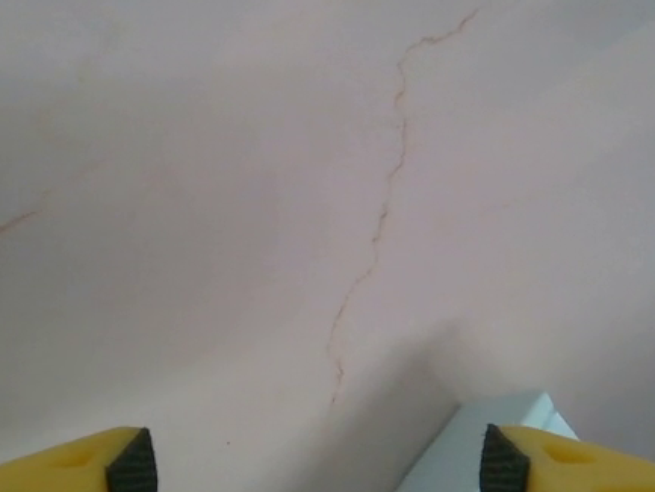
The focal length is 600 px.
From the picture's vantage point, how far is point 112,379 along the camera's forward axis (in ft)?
0.541

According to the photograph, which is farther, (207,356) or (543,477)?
(207,356)

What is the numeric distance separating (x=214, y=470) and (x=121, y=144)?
10.3 cm

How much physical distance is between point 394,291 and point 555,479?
0.489 ft

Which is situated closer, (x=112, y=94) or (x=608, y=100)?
(x=112, y=94)

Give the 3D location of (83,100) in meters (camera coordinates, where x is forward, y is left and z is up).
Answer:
(0.184, 0.077, 0.046)

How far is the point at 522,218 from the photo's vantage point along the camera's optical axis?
0.268 metres

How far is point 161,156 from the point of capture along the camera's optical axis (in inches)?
7.53

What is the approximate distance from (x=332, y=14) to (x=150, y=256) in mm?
133

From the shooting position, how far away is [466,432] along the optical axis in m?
0.201

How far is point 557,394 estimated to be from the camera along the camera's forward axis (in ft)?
0.809

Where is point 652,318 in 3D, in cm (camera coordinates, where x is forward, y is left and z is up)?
(29.2, -15.8, -3.5)

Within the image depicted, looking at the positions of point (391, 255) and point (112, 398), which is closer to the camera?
point (112, 398)

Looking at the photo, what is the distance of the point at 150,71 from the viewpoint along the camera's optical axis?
198 mm

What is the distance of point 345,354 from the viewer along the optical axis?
20.4 cm

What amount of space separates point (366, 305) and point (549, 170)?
0.432ft

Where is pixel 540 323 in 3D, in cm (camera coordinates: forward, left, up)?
(25.4, -9.0, -3.2)

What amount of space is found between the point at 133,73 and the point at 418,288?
5.02 inches

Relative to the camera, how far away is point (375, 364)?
20.8cm

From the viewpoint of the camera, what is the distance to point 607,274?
28.6 cm

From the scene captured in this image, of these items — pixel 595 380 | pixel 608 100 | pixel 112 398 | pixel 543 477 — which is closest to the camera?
pixel 543 477

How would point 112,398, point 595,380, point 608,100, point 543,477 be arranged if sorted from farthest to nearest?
1. point 608,100
2. point 595,380
3. point 112,398
4. point 543,477

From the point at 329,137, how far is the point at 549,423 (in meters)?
0.125
